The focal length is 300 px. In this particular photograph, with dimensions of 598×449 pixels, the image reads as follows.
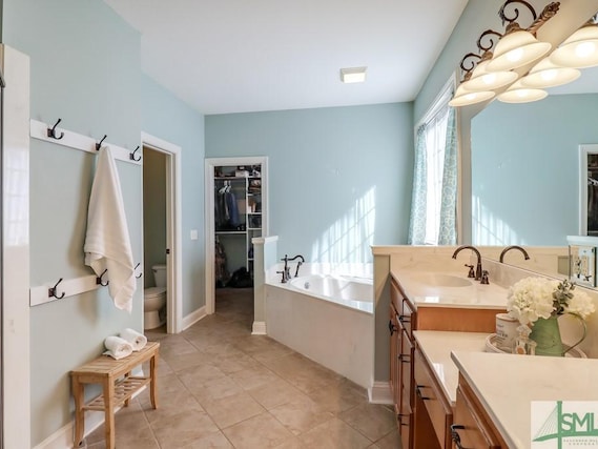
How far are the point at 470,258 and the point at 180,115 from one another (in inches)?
132

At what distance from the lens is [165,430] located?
1858mm

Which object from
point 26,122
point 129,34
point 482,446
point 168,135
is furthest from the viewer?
point 168,135

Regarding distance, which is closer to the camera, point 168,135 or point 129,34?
point 129,34

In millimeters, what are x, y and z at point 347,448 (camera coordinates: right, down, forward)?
(270, 1240, 1654)

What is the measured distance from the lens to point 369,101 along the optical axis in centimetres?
368

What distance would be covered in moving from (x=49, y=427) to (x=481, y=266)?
2590 mm

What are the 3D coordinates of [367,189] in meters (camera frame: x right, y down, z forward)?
(0.88, -0.45, 3.83)

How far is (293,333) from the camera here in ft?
9.76

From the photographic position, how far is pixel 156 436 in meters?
1.80

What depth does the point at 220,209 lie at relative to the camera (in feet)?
16.7

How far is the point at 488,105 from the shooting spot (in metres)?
1.72

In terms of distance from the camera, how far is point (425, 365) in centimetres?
106

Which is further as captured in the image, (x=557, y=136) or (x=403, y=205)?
(x=403, y=205)

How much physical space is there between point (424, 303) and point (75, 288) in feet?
6.28

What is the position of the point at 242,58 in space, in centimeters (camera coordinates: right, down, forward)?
(-50, -148, 269)

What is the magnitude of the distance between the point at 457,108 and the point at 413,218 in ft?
4.84

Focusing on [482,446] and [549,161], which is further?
[549,161]

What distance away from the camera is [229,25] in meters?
2.23

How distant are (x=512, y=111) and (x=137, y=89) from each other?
8.32 ft

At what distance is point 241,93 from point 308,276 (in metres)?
2.31

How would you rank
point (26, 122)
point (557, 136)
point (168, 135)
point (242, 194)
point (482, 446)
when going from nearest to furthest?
point (482, 446) < point (557, 136) < point (26, 122) < point (168, 135) < point (242, 194)

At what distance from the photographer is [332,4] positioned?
1991 mm
